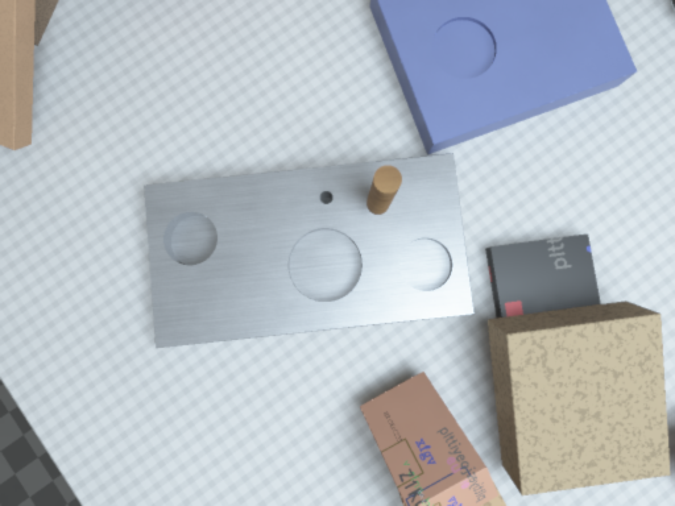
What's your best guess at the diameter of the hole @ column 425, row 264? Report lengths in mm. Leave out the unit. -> 32
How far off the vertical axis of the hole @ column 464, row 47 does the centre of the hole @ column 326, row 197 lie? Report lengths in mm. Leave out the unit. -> 127
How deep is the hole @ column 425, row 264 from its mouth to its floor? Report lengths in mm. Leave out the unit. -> 6
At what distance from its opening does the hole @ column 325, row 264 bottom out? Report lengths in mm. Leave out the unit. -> 8
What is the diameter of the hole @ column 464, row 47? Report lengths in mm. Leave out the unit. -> 40
